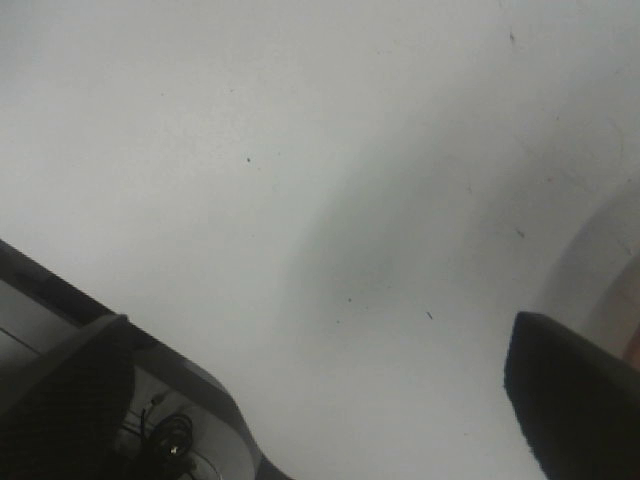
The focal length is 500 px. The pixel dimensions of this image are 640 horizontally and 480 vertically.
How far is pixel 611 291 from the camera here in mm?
221

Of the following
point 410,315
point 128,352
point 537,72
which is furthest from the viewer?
point 410,315

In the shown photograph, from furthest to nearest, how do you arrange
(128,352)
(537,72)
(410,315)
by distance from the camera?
(410,315) → (537,72) → (128,352)

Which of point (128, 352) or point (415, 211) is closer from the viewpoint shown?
point (128, 352)

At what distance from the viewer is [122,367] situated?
11.3cm

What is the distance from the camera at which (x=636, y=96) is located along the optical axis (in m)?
0.205

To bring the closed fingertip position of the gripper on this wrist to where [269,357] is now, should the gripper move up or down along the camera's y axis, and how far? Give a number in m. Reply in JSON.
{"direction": "down", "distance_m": 0.035}

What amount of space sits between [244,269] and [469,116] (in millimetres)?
122

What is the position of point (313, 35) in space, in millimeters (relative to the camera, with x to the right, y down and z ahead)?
(-3, -79, 213)

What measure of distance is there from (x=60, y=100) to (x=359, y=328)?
173 millimetres

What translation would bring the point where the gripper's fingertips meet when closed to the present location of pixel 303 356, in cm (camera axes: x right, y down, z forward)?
(-0.8, 3.4, 12.2)

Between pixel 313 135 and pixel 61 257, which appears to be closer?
pixel 313 135

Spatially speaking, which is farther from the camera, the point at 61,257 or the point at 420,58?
the point at 61,257

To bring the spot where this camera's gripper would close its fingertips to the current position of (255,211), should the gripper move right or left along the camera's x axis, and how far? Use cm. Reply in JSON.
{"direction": "left", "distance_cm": 3.0}

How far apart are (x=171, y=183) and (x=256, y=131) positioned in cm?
4.7

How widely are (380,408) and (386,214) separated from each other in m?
0.095

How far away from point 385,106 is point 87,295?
0.554ft

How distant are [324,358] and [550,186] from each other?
12.9cm

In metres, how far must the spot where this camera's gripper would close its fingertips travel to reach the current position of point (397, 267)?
0.115

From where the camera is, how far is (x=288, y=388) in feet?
0.808

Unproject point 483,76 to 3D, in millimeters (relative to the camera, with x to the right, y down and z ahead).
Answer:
(68, -60, 210)

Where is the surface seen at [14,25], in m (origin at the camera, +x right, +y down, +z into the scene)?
(-0.137, -0.088, 0.227)

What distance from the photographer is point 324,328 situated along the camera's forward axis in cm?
23.8

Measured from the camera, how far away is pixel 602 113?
0.208 meters

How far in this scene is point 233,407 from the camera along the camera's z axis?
25.2 cm

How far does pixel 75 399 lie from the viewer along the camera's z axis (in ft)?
0.307

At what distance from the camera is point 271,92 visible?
0.720 ft
